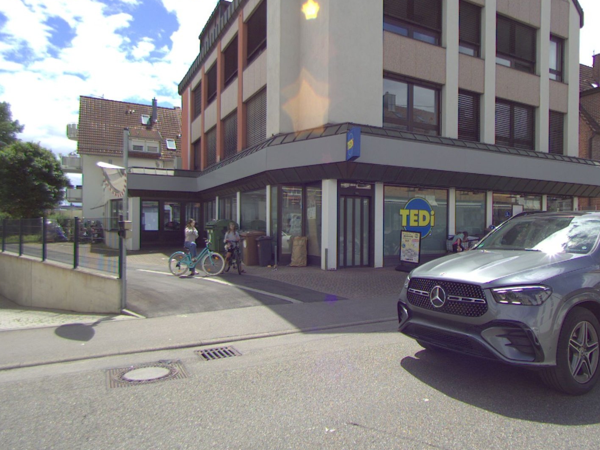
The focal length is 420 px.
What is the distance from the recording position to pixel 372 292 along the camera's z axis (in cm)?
910

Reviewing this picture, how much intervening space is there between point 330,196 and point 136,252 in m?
10.6

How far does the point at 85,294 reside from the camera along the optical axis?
8708 millimetres

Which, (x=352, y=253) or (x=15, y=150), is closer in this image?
(x=352, y=253)

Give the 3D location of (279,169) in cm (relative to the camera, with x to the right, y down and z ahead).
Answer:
(-60, -162, 1279)

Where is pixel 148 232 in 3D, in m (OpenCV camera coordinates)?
(-7.57, 0.37, 21.46)

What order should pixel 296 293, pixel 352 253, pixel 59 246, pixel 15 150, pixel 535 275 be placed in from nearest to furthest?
pixel 535 275
pixel 296 293
pixel 59 246
pixel 352 253
pixel 15 150

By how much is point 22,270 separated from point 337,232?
901 centimetres

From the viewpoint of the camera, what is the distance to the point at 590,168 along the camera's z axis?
52.8 feet

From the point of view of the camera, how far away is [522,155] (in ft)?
46.6

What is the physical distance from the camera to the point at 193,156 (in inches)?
1004

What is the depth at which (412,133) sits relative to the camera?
40.1 ft

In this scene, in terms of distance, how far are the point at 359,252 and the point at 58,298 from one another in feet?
25.7

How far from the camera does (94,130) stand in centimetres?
3735

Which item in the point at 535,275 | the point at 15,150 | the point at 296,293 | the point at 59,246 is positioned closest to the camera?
the point at 535,275

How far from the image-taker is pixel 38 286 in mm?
11172

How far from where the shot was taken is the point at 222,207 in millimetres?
18779

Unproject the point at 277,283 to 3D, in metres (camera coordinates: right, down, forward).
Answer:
(-0.50, 1.27, 9.35)

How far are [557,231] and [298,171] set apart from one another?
7515 mm

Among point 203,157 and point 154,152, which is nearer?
point 203,157

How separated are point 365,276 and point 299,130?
4648mm

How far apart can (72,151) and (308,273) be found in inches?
1457

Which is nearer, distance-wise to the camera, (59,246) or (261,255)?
(59,246)
